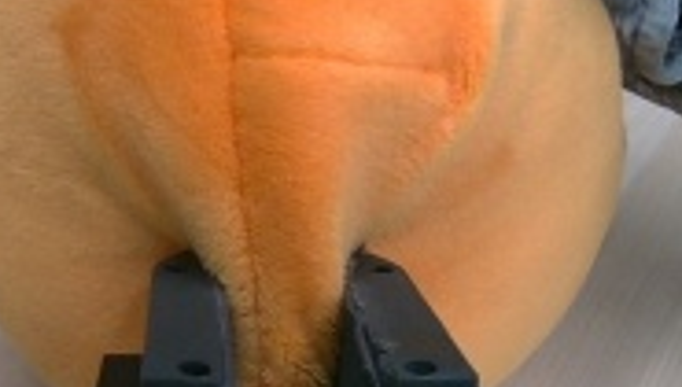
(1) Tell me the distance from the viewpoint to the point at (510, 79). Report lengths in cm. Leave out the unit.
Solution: 9.8
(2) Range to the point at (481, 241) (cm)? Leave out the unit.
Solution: 10.8
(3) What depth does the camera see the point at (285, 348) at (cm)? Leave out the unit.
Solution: 9.0
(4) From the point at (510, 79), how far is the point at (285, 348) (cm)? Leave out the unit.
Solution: 4.0
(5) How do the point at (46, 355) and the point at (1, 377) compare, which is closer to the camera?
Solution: point at (46, 355)
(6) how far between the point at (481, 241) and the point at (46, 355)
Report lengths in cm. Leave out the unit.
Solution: 6.1
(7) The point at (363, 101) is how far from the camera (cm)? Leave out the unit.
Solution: 8.6
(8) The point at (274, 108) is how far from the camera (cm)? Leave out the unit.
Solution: 8.3
